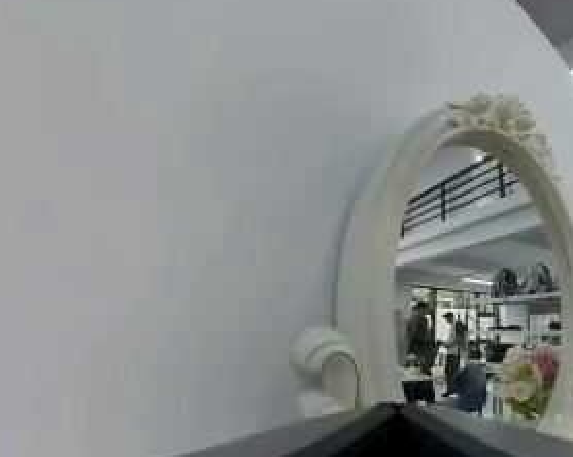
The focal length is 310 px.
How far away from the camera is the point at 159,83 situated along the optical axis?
14.77 inches

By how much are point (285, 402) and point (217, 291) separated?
0.138 metres

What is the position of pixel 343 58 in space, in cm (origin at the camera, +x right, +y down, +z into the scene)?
(7.3, -26.1, 44.9)

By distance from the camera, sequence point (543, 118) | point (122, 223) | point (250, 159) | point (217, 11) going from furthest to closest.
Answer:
point (543, 118) → point (217, 11) → point (250, 159) → point (122, 223)

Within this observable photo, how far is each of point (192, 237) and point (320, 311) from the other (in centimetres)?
15.9

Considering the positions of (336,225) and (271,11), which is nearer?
(336,225)

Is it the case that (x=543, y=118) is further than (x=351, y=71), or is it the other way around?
(x=543, y=118)

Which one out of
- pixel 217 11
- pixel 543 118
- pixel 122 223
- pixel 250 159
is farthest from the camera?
pixel 543 118

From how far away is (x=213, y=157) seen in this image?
1.202 ft

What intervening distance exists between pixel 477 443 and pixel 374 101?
1.521ft

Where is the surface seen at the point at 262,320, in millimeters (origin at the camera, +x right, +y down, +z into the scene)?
(-28, 96, 331)

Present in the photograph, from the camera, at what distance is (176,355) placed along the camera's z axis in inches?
12.07

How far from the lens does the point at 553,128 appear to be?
592mm

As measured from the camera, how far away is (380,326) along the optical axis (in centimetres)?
29.2

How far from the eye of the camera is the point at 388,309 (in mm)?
299

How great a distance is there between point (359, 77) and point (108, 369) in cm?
48.6

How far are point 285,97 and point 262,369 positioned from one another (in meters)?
0.331

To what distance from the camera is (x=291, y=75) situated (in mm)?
419

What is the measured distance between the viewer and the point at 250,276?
0.341m

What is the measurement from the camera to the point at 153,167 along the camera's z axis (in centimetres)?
34.9

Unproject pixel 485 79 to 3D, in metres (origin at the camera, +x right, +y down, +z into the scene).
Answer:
(0.400, -0.338, 0.546)

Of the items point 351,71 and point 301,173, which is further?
point 351,71

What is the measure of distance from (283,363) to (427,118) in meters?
0.364
